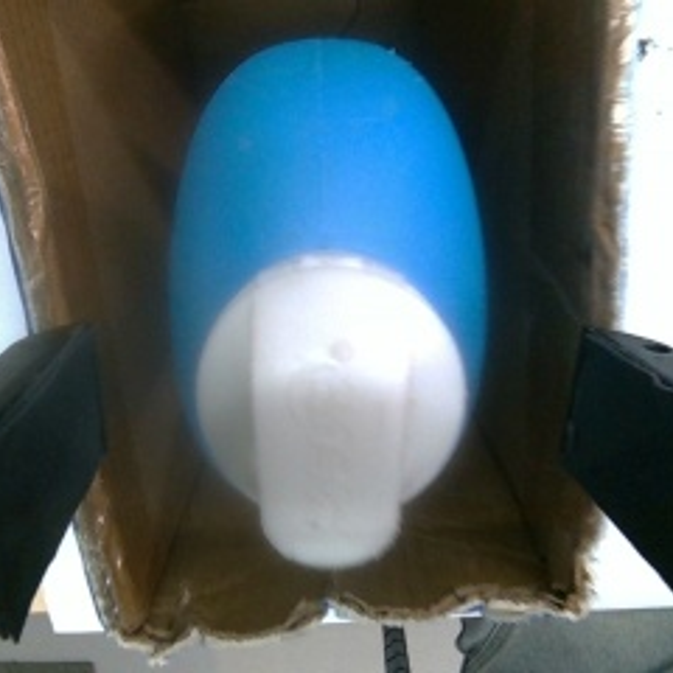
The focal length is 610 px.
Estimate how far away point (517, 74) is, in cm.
11.9
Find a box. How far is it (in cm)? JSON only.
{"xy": [96, 74], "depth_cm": 13.9}
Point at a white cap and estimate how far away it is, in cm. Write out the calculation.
Pixel: (332, 374)
Endpoints: (214, 330), (433, 476)
Size in the image = √((433 − 214)² + (476 − 330)²) = 263 px
Actual size ≈ 3.1 cm
Distance = focal length × actual size ÷ size in the image = 610 × 3.1 ÷ 263 = 7.2 cm
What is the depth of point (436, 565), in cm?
12.2
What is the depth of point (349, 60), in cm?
8.5
